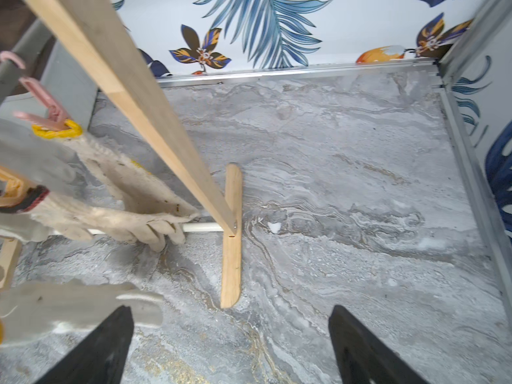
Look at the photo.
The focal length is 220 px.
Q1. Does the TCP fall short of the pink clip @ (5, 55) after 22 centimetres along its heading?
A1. no

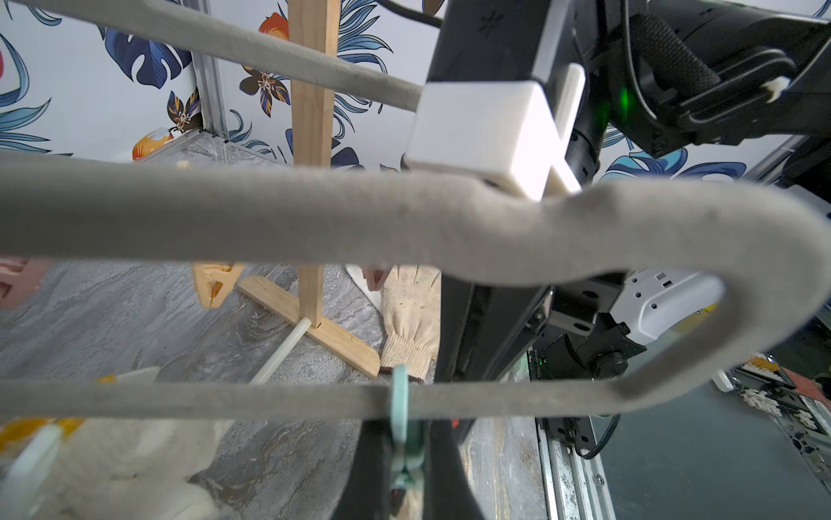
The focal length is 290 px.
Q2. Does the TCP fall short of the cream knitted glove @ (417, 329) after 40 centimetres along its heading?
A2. no

